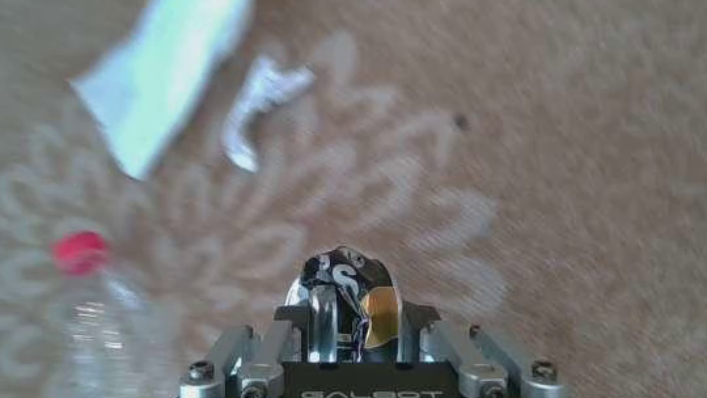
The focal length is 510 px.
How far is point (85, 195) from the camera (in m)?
0.397
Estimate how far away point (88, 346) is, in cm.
35.9
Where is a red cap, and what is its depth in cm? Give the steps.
Location: (81, 252)
Endpoints: (74, 233), (87, 273)
Apparent span = √((87 − 74)² + (273 − 233)²) = 42 px
Real span ≈ 2.9 cm
Depth = focal length × real span / apparent span = 510 × 2.9 / 42 = 35.2 cm
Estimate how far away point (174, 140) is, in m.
0.383
